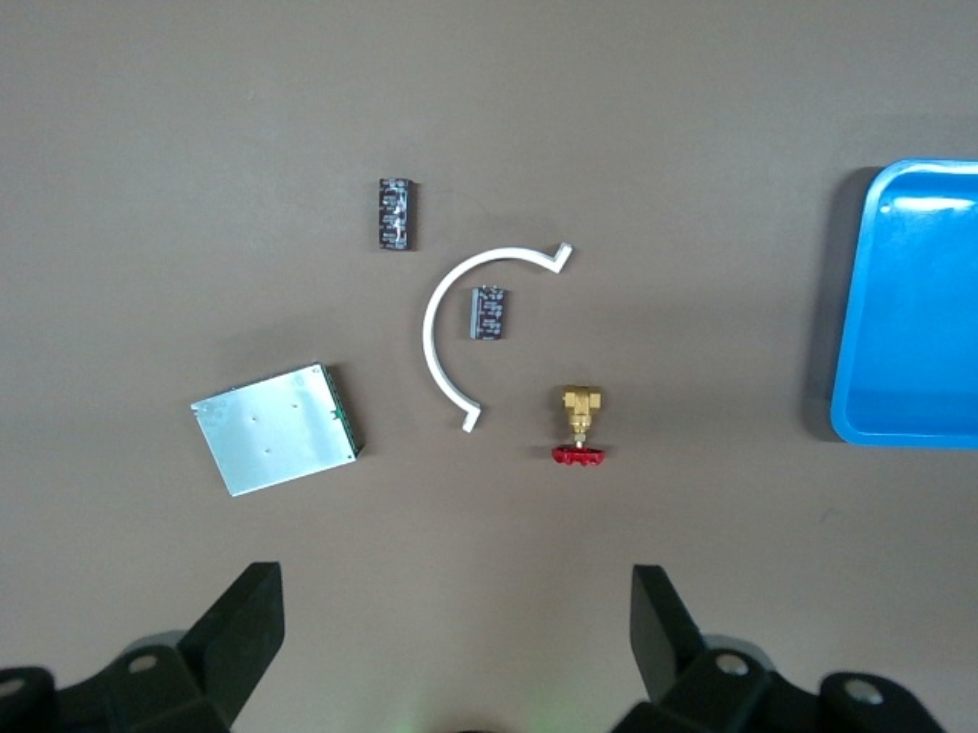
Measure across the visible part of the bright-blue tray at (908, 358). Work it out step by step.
Physical size ≈ 26.2 cm
Edges: (904, 161), (904, 445)
Size in pixels = 445 - 161 = 284 px
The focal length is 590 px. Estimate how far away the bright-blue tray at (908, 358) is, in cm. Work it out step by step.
Distance = focal length · physical size / size in pixels = 590 · 26.2 / 284 = 54.4 cm
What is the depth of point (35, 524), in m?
0.611
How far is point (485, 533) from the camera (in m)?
0.618
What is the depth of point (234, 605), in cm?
12.6
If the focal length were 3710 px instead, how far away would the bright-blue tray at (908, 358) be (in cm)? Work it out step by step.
Distance = focal length · physical size / size in pixels = 3710 · 26.2 / 284 = 342.3 cm
